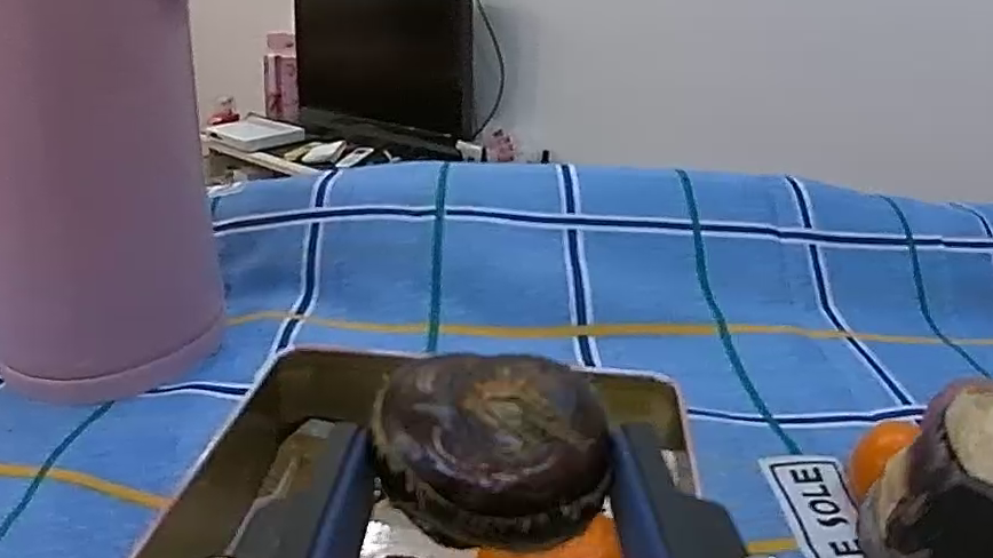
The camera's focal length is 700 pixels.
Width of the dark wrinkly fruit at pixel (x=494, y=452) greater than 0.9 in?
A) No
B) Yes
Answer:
B
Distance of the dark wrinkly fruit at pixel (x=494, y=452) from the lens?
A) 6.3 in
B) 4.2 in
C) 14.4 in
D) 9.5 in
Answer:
B
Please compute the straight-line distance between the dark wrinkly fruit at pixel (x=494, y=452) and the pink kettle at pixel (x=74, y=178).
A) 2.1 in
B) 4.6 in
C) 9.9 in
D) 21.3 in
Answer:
C
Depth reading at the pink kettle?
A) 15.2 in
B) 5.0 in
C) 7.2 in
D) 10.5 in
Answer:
D
